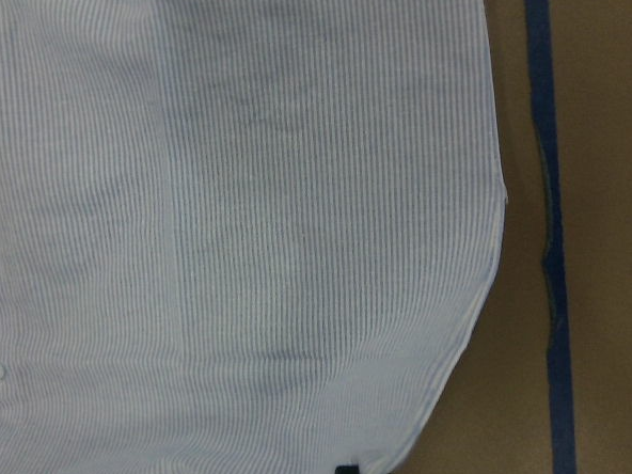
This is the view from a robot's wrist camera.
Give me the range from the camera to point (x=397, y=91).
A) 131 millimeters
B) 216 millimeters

B)

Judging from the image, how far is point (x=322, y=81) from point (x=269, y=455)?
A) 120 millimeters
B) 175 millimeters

B)

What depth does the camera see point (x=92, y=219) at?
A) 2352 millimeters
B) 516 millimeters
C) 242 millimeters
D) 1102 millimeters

C)

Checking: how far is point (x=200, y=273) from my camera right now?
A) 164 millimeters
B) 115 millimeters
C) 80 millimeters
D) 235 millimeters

D)

